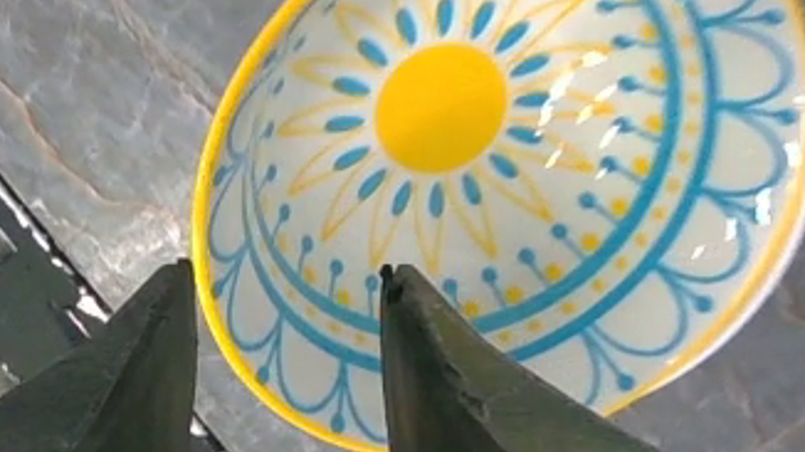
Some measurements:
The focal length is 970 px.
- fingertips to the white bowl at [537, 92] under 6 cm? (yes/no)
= no
